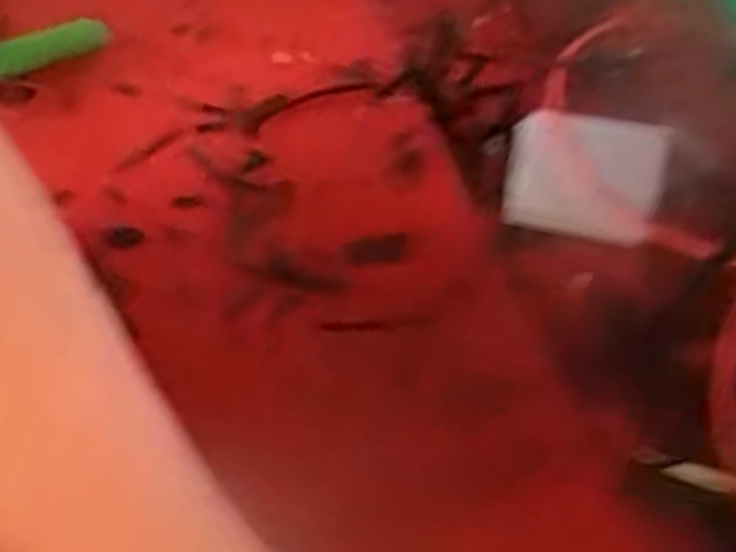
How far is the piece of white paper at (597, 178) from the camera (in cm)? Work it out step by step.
Opposite edges: (507, 164), (662, 188)
Actual span ≈ 13.9 cm
Span in pixels = √((662 - 507)² + (188 - 164)²) = 157 px
Focal length ≈ 1200 px
Depth = focal length × actual span / span in pixels = 1200 × 13.9 / 157 = 106.2 cm
